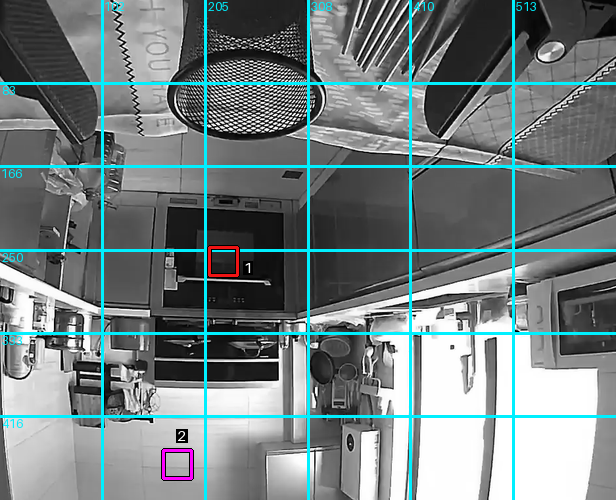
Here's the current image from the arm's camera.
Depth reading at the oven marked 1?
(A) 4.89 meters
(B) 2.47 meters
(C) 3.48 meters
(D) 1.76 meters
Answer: B
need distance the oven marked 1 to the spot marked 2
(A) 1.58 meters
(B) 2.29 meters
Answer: A
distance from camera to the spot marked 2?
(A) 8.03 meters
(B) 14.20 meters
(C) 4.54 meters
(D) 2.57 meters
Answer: D
